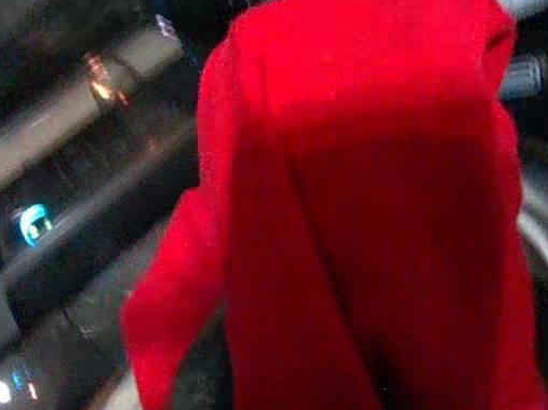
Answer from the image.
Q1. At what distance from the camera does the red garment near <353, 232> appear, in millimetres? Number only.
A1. 59

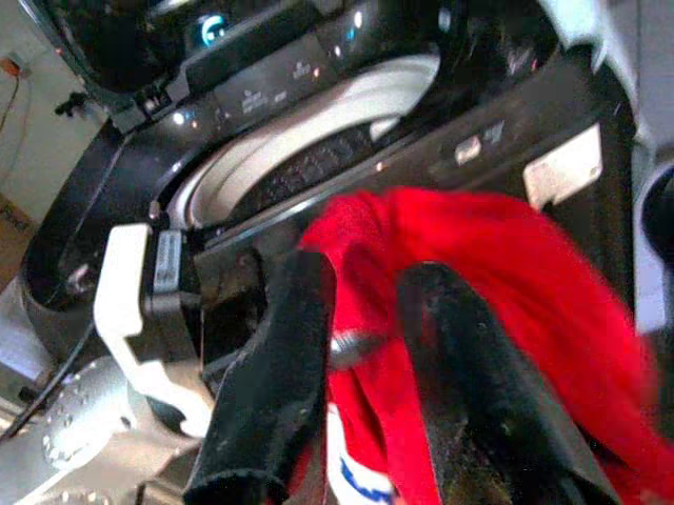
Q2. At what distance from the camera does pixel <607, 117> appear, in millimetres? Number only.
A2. 322

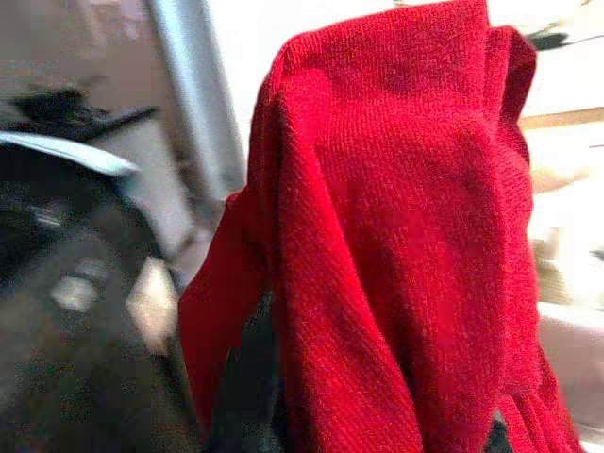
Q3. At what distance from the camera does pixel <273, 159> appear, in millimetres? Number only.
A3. 65

